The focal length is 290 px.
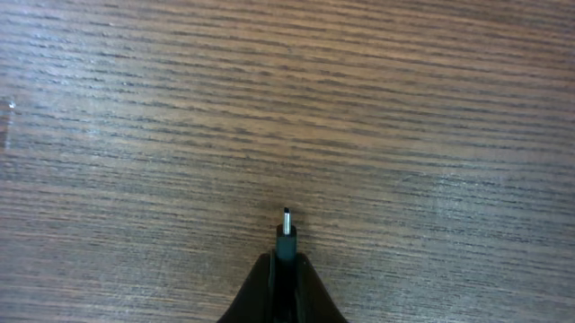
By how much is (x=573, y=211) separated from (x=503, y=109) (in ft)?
0.145

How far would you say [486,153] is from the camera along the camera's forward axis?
99mm

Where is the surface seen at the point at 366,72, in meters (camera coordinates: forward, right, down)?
(0.095, 0.027, -0.029)

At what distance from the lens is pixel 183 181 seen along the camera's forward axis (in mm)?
96

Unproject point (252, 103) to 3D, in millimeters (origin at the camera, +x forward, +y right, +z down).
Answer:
(95, -10, -19)

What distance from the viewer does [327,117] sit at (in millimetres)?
96

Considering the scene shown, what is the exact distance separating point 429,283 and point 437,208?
0.027m

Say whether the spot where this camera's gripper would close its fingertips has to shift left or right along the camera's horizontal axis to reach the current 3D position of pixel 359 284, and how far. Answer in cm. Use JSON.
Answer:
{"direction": "right", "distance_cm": 2.6}

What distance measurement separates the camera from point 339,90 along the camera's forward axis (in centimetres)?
9.5

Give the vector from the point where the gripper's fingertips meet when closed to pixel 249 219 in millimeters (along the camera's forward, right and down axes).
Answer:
(2, -12, -15)

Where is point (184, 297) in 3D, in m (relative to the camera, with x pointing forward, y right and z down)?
(0.098, -0.034, 0.046)

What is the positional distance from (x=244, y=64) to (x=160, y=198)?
52 mm

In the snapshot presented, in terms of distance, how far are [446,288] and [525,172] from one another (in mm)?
49

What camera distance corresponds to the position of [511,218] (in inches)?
3.96

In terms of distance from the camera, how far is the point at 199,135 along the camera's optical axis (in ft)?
0.311

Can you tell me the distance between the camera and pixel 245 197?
3.81 inches

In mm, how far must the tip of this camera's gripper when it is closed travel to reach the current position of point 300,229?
14

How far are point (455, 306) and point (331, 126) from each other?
0.254 ft

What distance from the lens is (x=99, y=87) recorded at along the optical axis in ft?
0.304

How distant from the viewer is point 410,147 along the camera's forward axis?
9.8 cm

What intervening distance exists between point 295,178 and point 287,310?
4.0 centimetres
